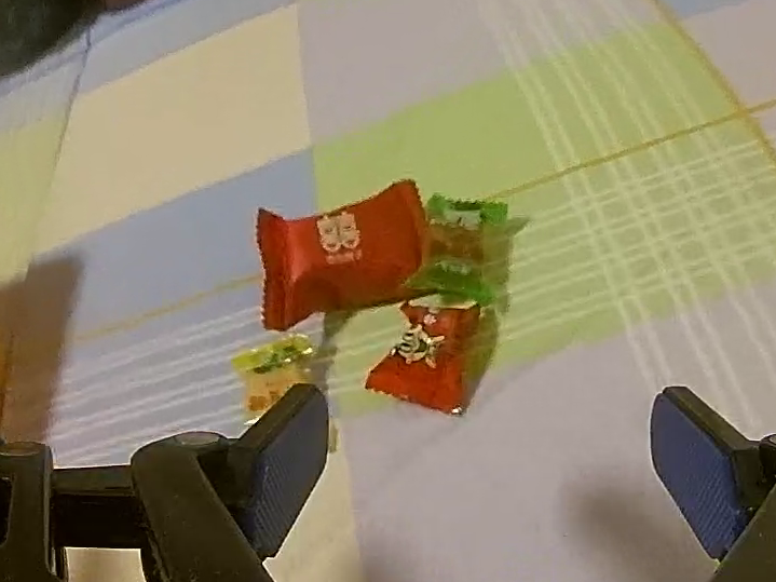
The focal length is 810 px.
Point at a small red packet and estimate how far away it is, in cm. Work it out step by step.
Position in the image: (349, 258)
Opposite edges: (263, 271), (425, 237)
Span in pixels = sqrt((425 - 263)^2 + (271 - 237)^2) = 166 px
Actual span ≈ 5.9 cm
Depth = focal length * actual span / span in pixels = 810 * 5.9 / 166 = 28.8 cm
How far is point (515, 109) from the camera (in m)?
0.34
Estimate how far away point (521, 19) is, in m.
0.39
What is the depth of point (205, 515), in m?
0.08
